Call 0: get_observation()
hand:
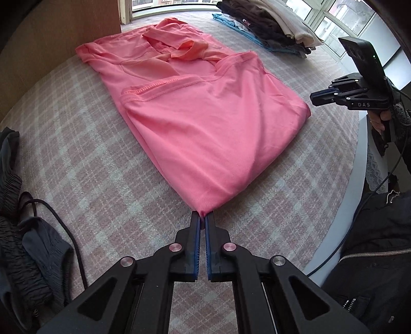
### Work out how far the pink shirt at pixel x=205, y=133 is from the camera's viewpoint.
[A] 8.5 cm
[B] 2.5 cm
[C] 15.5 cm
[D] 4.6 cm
[C] 15.5 cm

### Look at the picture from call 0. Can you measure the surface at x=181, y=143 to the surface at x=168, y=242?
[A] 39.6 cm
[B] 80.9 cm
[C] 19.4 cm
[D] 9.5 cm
[D] 9.5 cm

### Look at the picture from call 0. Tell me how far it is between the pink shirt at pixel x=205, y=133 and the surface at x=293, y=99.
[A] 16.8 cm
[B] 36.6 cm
[A] 16.8 cm

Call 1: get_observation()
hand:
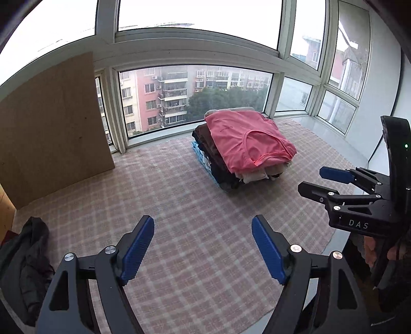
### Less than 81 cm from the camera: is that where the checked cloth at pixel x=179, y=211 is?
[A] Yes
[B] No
[A] Yes

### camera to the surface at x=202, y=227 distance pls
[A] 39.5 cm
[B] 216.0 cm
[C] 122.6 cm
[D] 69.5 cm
[A] 39.5 cm

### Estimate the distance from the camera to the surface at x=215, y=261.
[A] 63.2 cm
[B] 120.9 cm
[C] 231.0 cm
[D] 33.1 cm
[D] 33.1 cm

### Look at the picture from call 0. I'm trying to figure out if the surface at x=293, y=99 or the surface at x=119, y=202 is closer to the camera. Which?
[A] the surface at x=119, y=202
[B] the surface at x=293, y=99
[A] the surface at x=119, y=202

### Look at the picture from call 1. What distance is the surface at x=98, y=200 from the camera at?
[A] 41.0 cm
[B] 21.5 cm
[A] 41.0 cm

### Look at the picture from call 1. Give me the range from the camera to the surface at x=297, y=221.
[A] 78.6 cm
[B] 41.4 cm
[B] 41.4 cm

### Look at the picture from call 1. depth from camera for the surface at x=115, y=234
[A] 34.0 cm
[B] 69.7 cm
[A] 34.0 cm

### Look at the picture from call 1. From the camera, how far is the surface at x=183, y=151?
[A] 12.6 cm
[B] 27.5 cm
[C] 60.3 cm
[C] 60.3 cm

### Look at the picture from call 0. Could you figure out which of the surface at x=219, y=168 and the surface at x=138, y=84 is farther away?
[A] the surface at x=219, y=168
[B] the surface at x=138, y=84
[B] the surface at x=138, y=84

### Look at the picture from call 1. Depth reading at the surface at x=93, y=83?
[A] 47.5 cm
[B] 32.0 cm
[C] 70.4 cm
[B] 32.0 cm

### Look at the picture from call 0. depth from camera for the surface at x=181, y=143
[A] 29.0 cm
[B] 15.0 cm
[B] 15.0 cm

